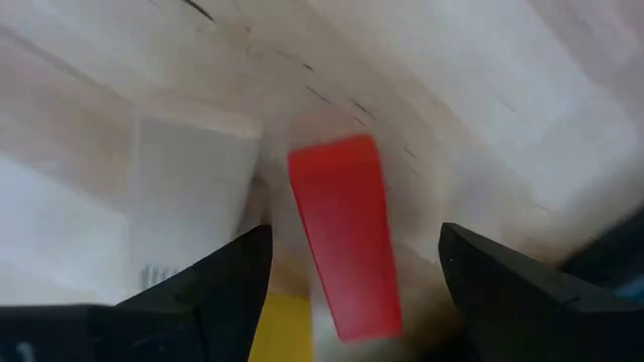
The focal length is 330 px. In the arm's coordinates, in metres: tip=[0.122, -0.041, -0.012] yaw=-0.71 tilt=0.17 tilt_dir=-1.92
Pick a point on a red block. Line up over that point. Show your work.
Red block: pixel (344, 236)
Where the gripper would land: (356, 240)
Offset right in the image ≈ -0.005 m
Offset up in the image ≈ 0.009 m
Image right, in the arm's axes = (cos(yaw), sin(yaw)) = (cos(-0.71), sin(-0.71)) = (0.758, -0.652)
Image up, in the arm's axes = (-sin(yaw), cos(yaw)) = (0.652, 0.758)
Move = offset right * image right + offset up * image up = -0.005 * (0.758, -0.652) + 0.009 * (0.652, 0.758) = (0.002, 0.010) m
Target = tip + move = (0.122, -0.041) + (0.002, 0.010) = (0.124, -0.031) m
Length of the move = sqrt(0.002^2 + 0.010^2) = 0.010 m
Already lined up (within 0.02 m)? 0.010 < 0.02, so yes
